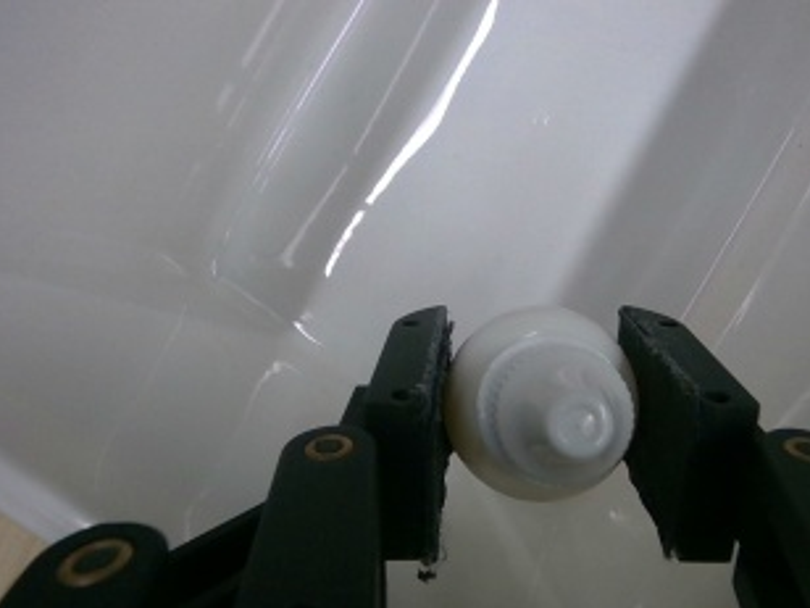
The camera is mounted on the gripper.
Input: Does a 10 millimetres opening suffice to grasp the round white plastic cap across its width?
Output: no
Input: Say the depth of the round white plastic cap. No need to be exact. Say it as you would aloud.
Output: eighty millimetres
